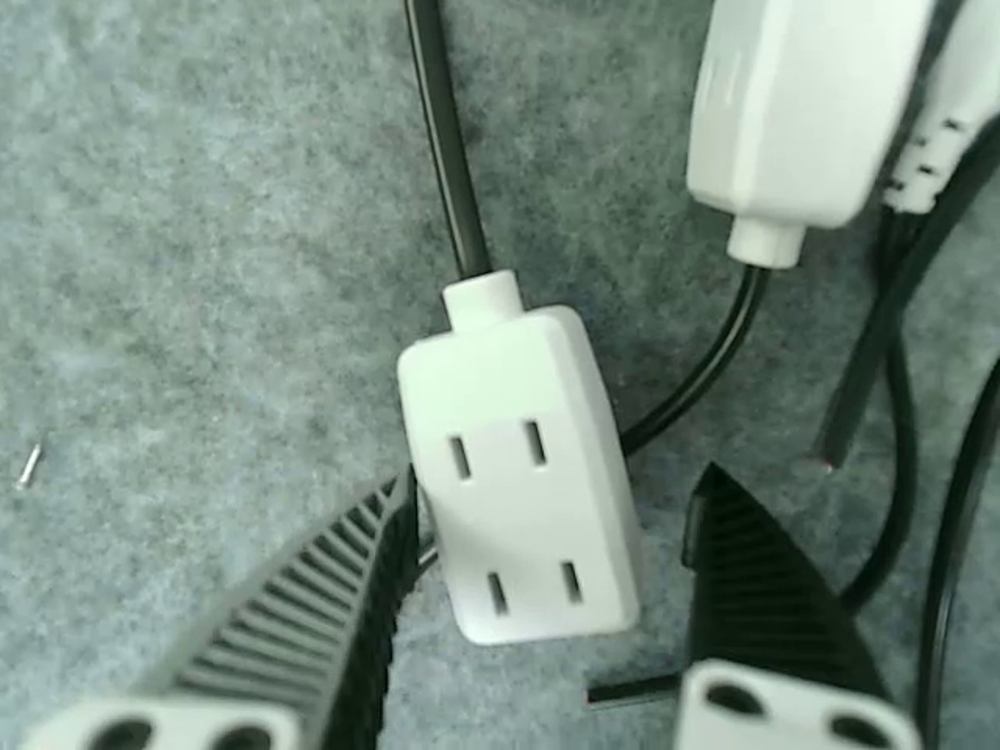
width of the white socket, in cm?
2.8
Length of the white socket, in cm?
5.0
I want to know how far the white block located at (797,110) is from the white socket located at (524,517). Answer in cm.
6.0
